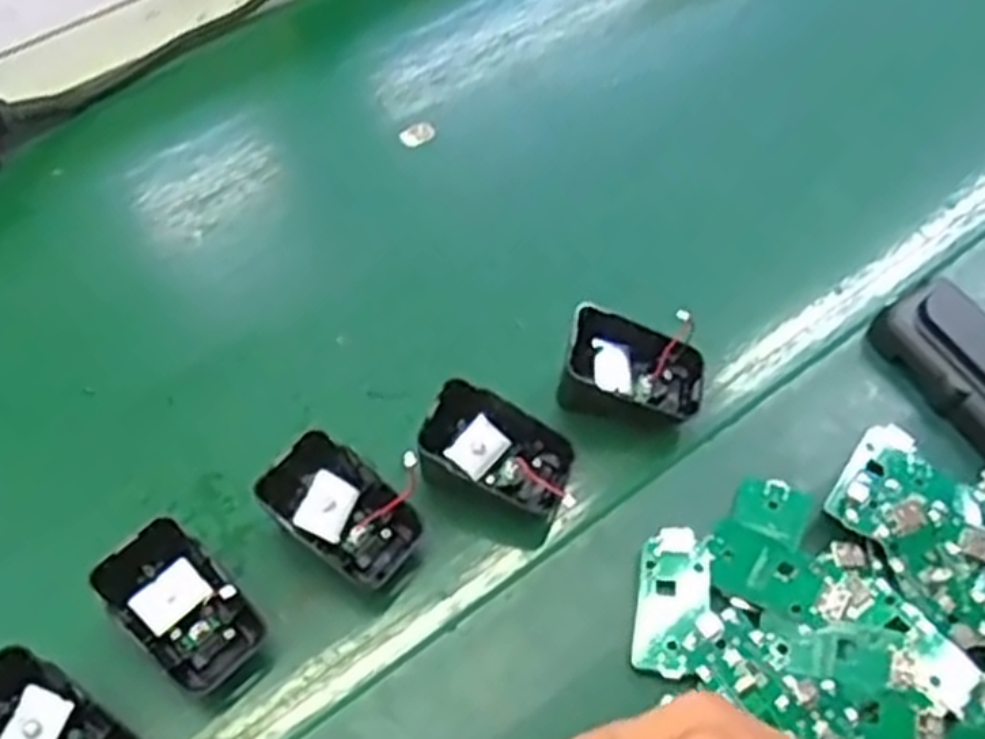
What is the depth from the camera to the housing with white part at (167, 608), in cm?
43.2
